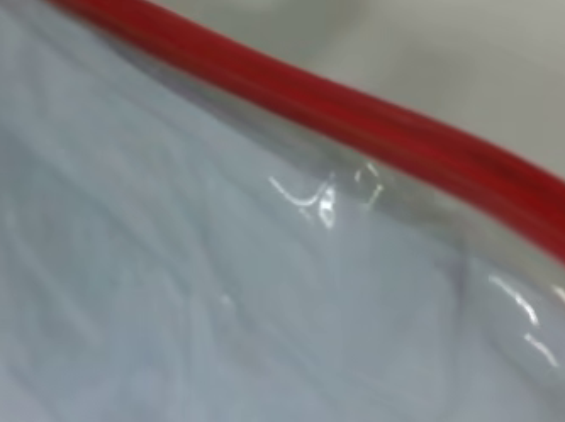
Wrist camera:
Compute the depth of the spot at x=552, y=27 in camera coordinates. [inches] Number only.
10.6

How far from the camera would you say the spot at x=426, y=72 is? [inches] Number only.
11.0

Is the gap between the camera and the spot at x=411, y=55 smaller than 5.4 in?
No

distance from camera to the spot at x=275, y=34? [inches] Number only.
12.3

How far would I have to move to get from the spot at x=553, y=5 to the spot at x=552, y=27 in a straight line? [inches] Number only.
0.3

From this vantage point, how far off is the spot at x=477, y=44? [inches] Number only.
10.9

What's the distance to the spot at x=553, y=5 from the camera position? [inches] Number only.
10.8

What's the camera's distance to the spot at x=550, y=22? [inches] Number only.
10.7

